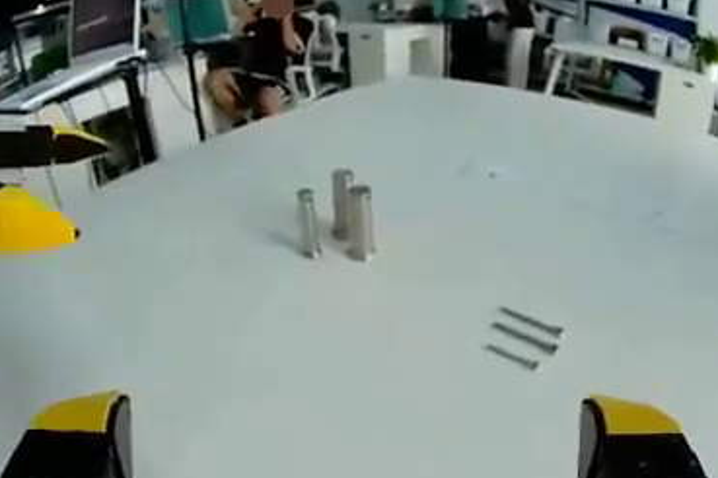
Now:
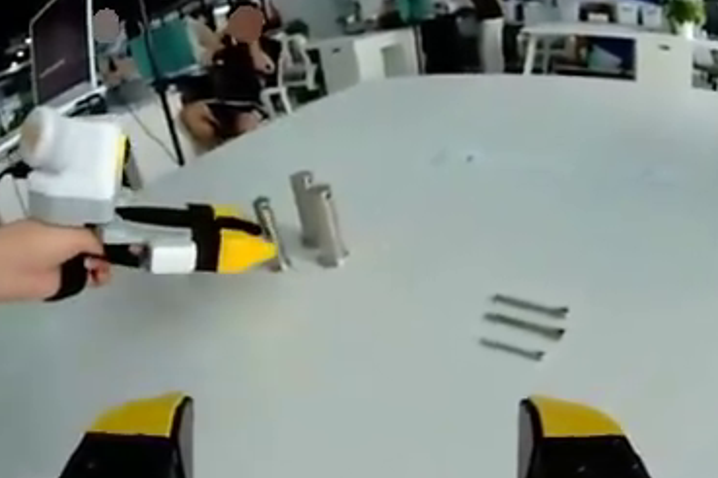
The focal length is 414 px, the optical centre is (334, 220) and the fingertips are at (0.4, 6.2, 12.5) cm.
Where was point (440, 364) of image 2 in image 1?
[451, 363]
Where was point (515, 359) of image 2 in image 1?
[515, 368]
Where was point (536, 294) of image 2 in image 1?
[537, 312]
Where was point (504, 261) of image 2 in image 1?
[514, 278]
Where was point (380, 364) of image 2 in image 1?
[398, 356]
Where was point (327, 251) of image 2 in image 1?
[357, 246]
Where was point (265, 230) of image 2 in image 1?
[304, 220]
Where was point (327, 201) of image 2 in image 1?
[366, 201]
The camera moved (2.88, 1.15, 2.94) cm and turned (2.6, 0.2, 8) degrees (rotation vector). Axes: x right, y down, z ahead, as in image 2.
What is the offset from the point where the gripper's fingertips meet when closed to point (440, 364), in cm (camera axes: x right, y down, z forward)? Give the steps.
Match in image 1: (451, 363)
Lens distortion: too large to triangulate
Estimated depth ~ 21.9 cm
Right of the camera ~ 6.0 cm
Down from the camera ~ 8.2 cm
From the fingertips = (right, down, depth) - fingertips = (6.0, 8.2, 21.9) - (0.4, 6.2, 12.5) = (5.6, 2.0, 9.4) cm
Between the fingers? no
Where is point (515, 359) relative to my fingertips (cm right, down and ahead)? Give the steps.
Match in image 1: (515, 368)
Lens distortion: too large to triangulate
Estimated depth ~ 20.8 cm
Right of the camera ~ 10.2 cm
Down from the camera ~ 7.9 cm
From the fingertips = (right, down, depth) - fingertips = (10.2, 7.9, 20.8) - (0.4, 6.2, 12.5) = (9.8, 1.7, 8.3) cm
Between the fingers? no
